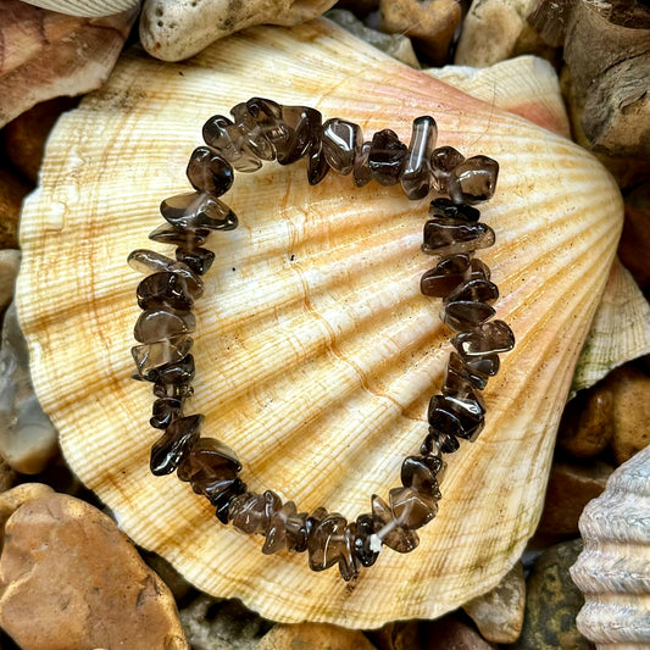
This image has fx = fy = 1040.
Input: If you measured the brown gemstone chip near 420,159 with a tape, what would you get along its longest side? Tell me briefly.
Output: It's 1.4 cm long.
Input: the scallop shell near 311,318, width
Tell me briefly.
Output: My estimate is 10.4 cm.
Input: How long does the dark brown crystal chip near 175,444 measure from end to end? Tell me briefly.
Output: I make the dark brown crystal chip near 175,444 about 1.2 cm.
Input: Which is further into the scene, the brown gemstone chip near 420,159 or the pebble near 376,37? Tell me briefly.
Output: The pebble is deeper.
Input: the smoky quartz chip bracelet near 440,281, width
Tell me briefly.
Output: Close to 6.2 cm.
